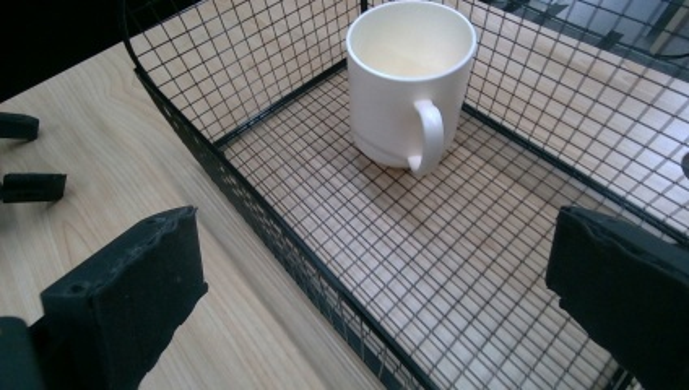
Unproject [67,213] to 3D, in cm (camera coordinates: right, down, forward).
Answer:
(-23.5, 1.6, 29.7)

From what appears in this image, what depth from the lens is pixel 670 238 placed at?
9.18 inches

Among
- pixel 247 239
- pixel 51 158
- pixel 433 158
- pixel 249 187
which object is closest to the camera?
pixel 249 187

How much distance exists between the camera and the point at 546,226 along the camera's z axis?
246mm

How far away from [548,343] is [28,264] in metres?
0.38

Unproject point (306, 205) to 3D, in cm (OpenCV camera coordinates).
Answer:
(-2.9, 0.9, 27.5)

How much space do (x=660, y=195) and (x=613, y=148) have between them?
0.04 metres

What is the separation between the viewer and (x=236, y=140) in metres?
0.32

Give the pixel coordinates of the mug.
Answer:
(411, 77)

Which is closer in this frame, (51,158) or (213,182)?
(213,182)

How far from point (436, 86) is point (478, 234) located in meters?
0.11

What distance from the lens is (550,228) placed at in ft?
0.80

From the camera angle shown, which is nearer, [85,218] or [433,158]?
[433,158]

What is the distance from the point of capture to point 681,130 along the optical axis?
280mm

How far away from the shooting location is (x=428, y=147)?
0.21 m

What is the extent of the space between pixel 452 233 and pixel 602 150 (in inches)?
5.60

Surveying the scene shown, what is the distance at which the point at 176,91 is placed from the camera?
37.0 cm

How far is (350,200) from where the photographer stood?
272mm
